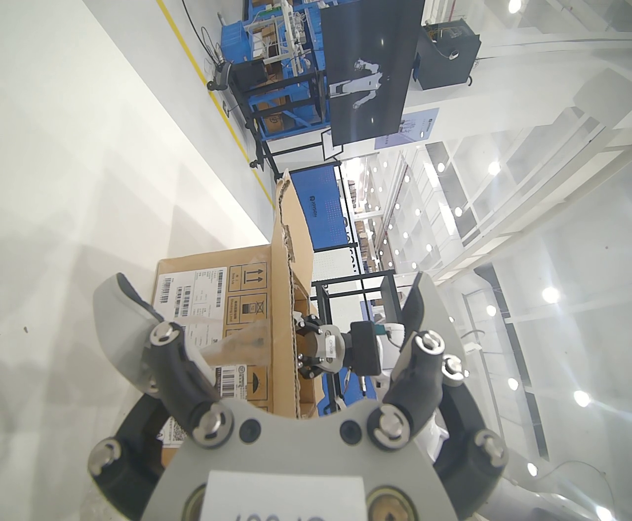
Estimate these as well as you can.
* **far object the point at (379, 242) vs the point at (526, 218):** The point at (379, 242)
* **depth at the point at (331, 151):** 3.2 metres
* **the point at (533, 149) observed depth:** 3.4 metres
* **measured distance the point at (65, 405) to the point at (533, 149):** 5.4 metres
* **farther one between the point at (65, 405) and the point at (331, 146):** The point at (331, 146)
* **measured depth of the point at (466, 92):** 2.8 metres
